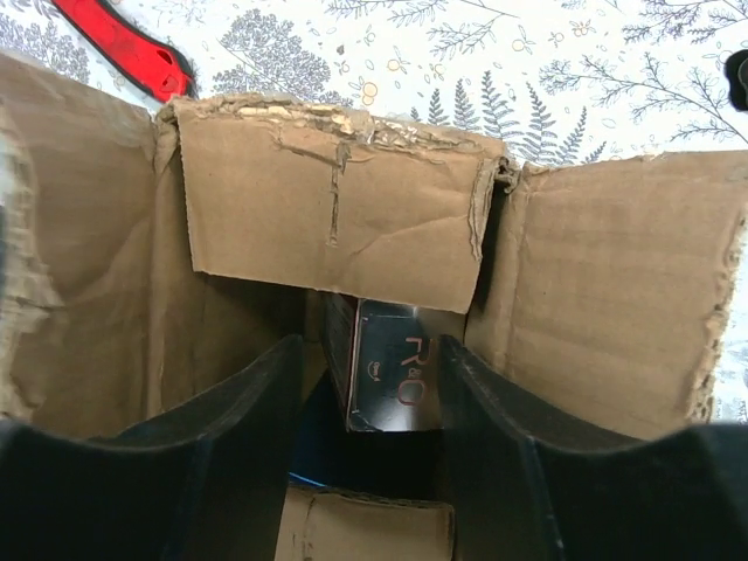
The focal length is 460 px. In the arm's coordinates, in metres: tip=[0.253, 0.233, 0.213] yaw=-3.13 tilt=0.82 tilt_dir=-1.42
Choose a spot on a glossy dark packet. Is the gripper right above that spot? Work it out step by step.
Glossy dark packet: at (397, 374)
Where the gripper would land: (370, 344)
Offset right in the image ~ 0.009 m
Offset up in the image ~ -0.009 m
Image right, in the arm's axes = (cos(yaw), sin(yaw)) = (cos(-3.13), sin(-3.13)) = (-1.000, -0.012)
Image up, in the arm's axes = (-sin(yaw), cos(yaw)) = (0.012, -1.000)
Move = offset right * image right + offset up * image up = 0.009 * (-1.000, -0.012) + (-0.009) * (0.012, -1.000) = (-0.009, 0.009) m
Target = tip + move = (0.253, 0.233) + (-0.009, 0.009) = (0.244, 0.242) m
Distance to move = sqrt((-0.009)**2 + 0.009**2) = 0.013 m
Lined up (within 0.02 m)? 0.013 < 0.02, so yes
